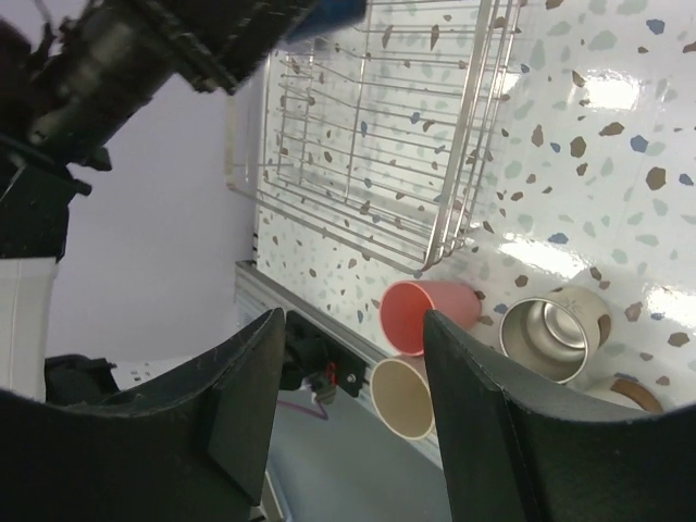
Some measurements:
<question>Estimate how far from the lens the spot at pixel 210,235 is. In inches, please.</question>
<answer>33 inches</answer>
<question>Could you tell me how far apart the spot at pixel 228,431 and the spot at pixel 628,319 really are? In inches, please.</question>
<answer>16 inches</answer>
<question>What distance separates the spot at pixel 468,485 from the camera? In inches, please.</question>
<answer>3 inches</answer>
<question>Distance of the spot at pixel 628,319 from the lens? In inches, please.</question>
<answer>15 inches</answer>
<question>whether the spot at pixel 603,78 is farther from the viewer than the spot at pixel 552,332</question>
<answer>no</answer>
